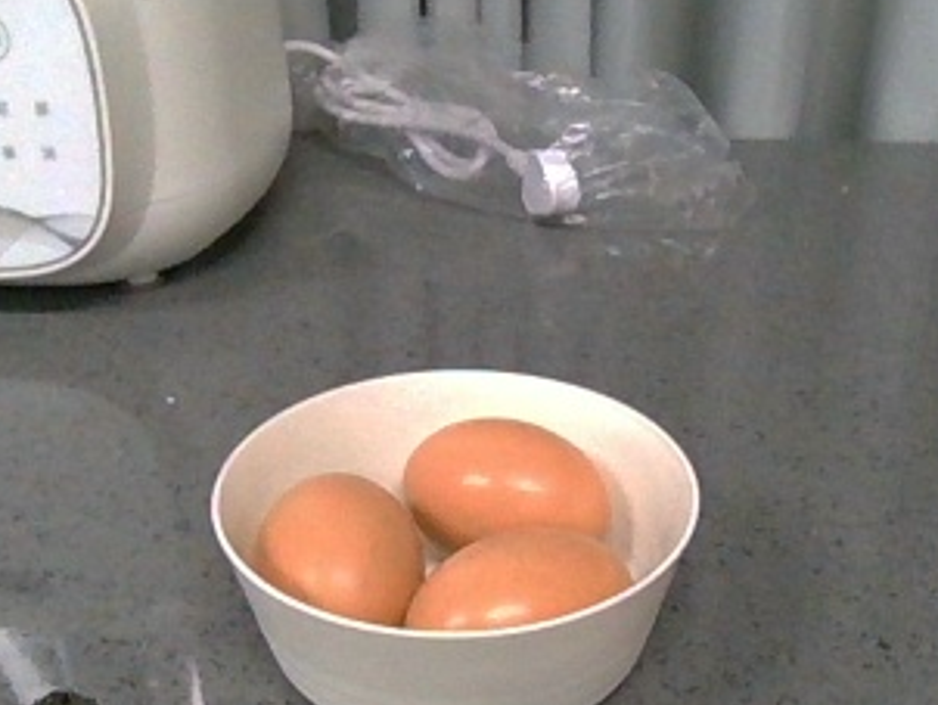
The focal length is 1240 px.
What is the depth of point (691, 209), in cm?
59.2
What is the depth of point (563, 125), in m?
0.59
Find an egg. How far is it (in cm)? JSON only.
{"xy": [340, 545], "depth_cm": 29.3}
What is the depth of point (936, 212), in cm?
61.6
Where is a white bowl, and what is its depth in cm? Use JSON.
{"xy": [458, 691], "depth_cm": 26.9}
